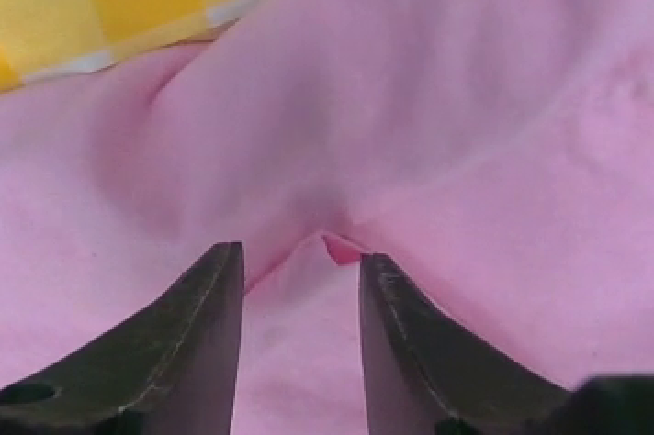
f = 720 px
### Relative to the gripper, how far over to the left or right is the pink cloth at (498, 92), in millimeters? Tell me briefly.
Looks like 41 mm to the right.

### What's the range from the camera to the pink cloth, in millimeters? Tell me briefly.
Around 148 mm.

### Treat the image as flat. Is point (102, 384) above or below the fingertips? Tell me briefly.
In the image, point (102, 384) is below the fingertips.

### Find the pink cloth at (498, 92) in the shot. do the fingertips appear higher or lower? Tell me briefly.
In the shot, the fingertips appear lower than the pink cloth at (498, 92).

